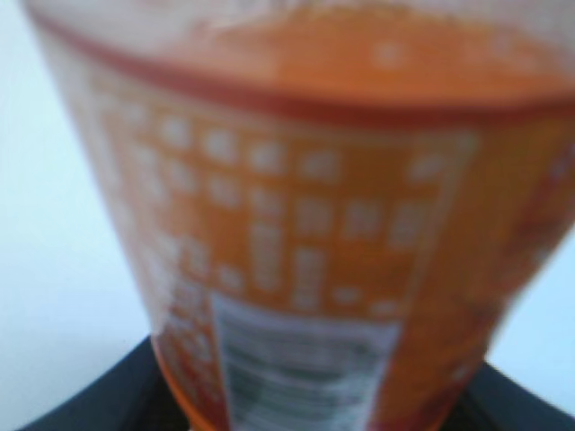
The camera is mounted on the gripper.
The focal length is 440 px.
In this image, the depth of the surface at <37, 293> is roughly 19 cm.
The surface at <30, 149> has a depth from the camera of 26 cm.
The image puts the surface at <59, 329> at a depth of 18 cm.
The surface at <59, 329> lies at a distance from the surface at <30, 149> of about 13 cm.
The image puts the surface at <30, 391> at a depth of 16 cm.
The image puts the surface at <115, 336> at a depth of 18 cm.
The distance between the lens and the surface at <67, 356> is 17 cm.
